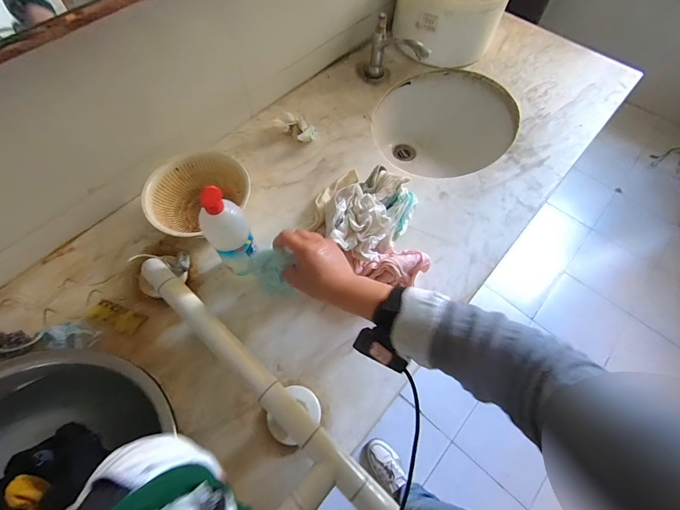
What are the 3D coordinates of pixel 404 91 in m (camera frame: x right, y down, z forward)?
(0.171, -0.433, 0.886)

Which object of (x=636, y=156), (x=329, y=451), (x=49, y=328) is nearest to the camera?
(x=329, y=451)

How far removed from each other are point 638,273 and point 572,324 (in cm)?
35.4

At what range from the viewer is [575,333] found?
5.362ft

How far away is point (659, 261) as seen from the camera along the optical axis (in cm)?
153.8

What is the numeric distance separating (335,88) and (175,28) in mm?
416

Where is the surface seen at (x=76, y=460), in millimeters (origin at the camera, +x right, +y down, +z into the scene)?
(-352, 274, 447)

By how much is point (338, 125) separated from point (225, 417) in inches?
24.47

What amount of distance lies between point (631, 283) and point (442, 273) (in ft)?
4.668

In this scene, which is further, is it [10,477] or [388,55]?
[388,55]

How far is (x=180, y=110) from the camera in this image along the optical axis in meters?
0.909

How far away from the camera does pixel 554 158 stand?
2.359 ft

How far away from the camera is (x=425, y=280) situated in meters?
0.599

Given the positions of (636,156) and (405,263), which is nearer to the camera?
(405,263)

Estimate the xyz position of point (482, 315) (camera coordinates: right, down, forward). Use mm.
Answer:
(143, 62, 338)

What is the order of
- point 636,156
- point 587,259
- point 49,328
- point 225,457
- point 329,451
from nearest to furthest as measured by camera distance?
point 329,451
point 225,457
point 49,328
point 587,259
point 636,156

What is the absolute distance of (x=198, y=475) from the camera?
0.642 feet

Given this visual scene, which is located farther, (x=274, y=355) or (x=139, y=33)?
(x=139, y=33)

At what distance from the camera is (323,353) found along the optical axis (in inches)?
20.76

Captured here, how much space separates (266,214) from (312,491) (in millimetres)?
441

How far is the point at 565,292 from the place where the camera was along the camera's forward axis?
158.2 centimetres

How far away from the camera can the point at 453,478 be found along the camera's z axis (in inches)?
46.19

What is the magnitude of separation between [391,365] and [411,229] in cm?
29.9
